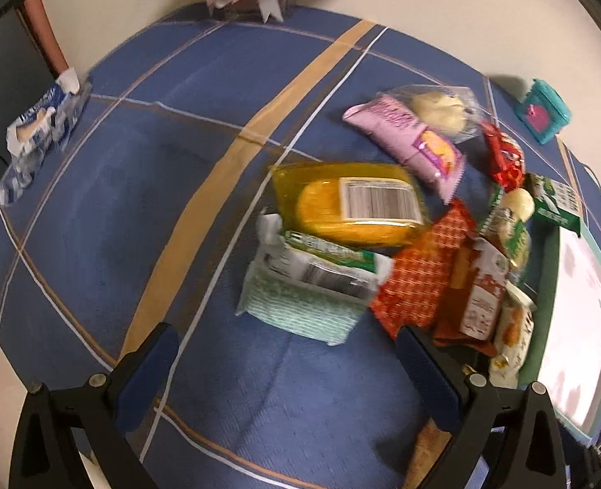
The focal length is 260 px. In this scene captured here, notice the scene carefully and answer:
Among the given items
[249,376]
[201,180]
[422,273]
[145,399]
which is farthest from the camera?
[201,180]

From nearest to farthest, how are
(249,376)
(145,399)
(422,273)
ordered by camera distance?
1. (145,399)
2. (249,376)
3. (422,273)

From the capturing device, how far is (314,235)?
0.466ft

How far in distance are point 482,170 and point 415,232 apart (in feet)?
0.521

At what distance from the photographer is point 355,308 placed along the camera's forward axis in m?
0.126

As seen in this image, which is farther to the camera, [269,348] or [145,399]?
[269,348]

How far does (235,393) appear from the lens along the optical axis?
136 millimetres

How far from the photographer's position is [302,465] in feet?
0.395

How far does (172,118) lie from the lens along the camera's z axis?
0.683 feet

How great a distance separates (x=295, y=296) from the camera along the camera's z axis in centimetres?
12.3

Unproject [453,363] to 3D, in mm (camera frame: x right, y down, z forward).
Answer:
(54, 41, 71)

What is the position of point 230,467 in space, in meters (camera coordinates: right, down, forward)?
(-0.043, 0.144, 0.115)

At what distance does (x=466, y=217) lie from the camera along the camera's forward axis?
0.583 feet

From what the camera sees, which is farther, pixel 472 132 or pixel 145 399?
pixel 472 132

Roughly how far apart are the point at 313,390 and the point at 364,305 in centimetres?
6.5

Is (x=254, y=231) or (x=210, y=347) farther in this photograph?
(x=254, y=231)

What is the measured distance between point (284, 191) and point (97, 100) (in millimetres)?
319

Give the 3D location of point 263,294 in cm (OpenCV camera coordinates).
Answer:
(-1.8, 2.5, 12.4)

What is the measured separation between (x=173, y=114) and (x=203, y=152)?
71 millimetres

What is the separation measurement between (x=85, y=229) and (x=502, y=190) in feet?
1.199

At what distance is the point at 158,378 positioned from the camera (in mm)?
76

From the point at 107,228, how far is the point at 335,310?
0.604ft

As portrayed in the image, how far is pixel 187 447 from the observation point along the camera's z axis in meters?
0.117
